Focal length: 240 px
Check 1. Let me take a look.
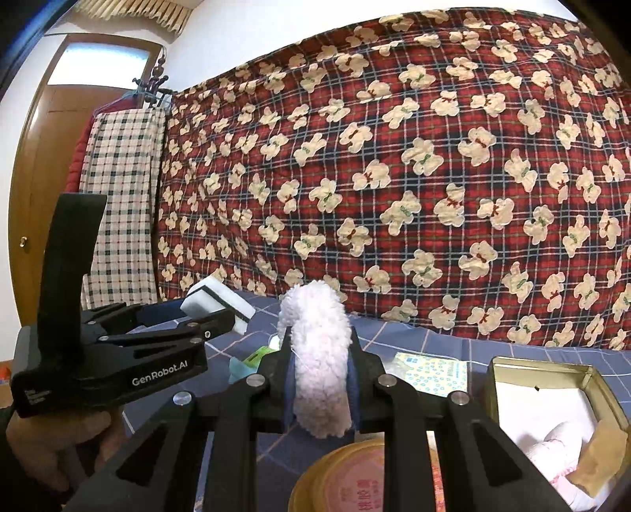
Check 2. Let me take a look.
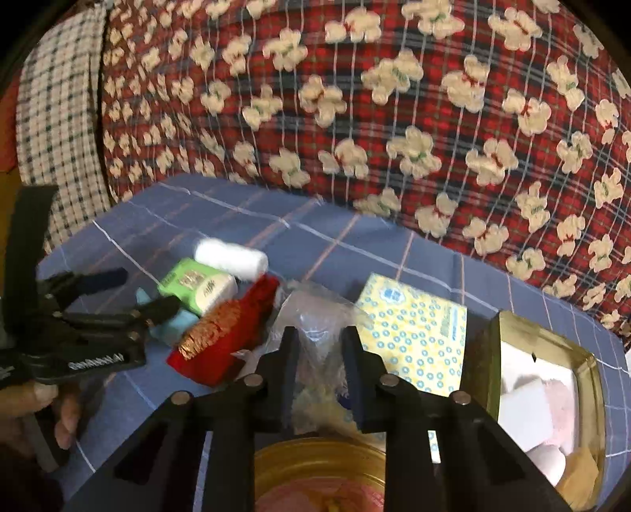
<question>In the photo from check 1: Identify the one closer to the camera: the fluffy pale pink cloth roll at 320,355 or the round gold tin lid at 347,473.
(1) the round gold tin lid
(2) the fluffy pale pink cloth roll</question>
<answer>(2) the fluffy pale pink cloth roll</answer>
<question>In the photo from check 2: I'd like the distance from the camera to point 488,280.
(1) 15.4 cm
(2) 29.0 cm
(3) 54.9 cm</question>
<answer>(2) 29.0 cm</answer>
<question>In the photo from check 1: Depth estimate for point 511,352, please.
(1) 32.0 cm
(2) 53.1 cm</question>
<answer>(1) 32.0 cm</answer>
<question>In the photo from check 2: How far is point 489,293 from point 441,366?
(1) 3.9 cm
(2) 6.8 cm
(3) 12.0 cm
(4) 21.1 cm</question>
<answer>(4) 21.1 cm</answer>
